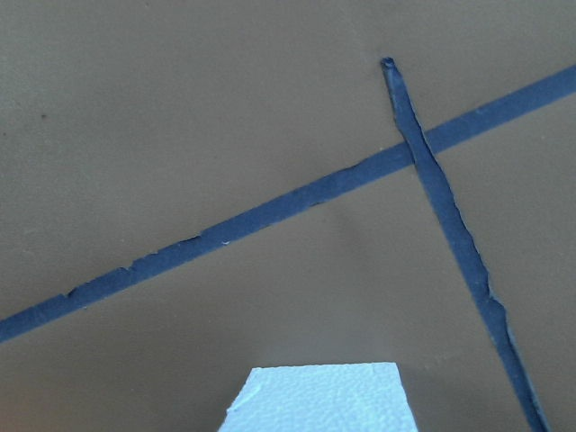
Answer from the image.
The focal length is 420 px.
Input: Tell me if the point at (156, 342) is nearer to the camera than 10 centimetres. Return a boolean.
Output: False
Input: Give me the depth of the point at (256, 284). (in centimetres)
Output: 17.7 centimetres
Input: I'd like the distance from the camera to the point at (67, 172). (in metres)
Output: 0.187 metres
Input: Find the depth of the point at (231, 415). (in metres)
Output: 0.136 metres
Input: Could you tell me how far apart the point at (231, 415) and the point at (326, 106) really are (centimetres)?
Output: 12.1 centimetres
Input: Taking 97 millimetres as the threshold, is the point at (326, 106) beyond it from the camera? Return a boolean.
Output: True
